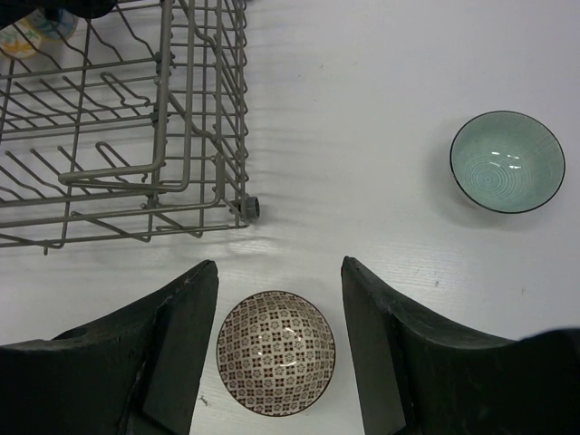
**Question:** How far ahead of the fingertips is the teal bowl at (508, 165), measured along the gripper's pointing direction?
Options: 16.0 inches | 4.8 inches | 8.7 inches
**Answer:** 8.7 inches

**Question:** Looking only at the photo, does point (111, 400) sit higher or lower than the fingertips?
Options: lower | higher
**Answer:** lower

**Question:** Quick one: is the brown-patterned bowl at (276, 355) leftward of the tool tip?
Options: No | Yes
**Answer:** Yes

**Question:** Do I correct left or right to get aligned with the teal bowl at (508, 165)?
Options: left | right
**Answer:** right

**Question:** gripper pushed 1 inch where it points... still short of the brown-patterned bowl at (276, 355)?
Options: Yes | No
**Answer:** Yes

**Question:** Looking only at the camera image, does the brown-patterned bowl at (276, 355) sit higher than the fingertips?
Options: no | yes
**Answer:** no

